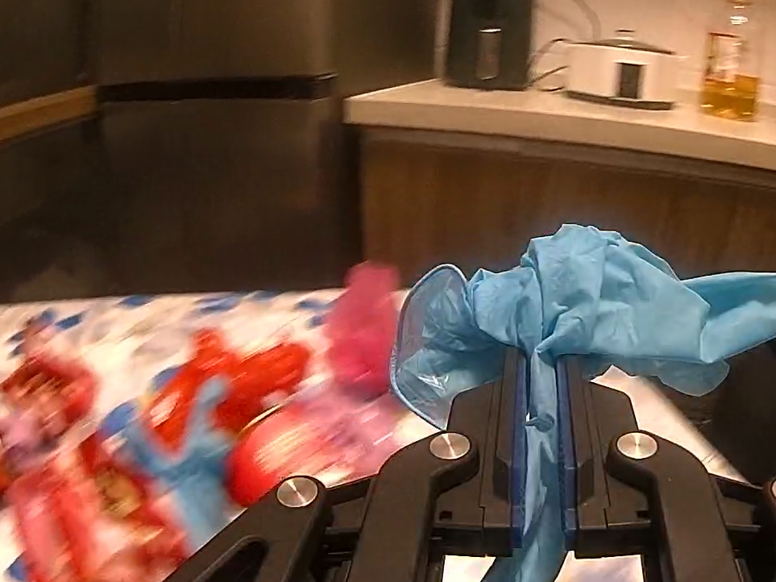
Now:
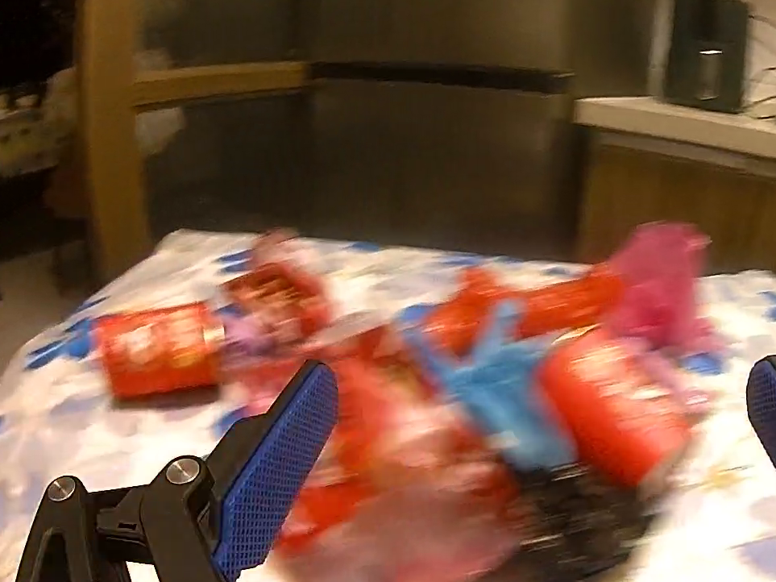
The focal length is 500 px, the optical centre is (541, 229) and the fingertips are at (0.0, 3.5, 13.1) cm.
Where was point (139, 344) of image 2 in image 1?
out of view
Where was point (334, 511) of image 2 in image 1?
out of view
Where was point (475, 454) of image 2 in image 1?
[162, 562]
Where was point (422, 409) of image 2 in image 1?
[114, 523]
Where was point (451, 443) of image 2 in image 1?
[141, 555]
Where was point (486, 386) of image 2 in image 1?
[187, 479]
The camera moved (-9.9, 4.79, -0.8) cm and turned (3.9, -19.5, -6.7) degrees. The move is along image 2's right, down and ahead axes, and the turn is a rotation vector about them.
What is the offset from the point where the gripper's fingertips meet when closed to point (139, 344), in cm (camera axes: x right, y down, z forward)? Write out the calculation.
Match in image 1: out of view, so can't triangulate
Depth by eye ~ 21.9 cm
Right of the camera ~ -23.9 cm
Down from the camera ~ 6.8 cm
From the fingertips = (right, down, depth) - fingertips = (-23.9, 6.8, 21.9) - (0.0, 3.5, 13.1) = (-23.9, 3.3, 8.8) cm
Would closing now pinch that exact spot? no
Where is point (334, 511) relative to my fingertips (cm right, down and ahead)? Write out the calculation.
Match in image 1: out of view, so can't triangulate
Depth by eye ~ 15.2 cm
Right of the camera ~ -7.7 cm
Down from the camera ~ 10.5 cm
From the fingertips = (right, down, depth) - fingertips = (-7.7, 10.5, 15.2) - (0.0, 3.5, 13.1) = (-7.7, 7.0, 2.1) cm
Would closing now pinch that exact spot? no
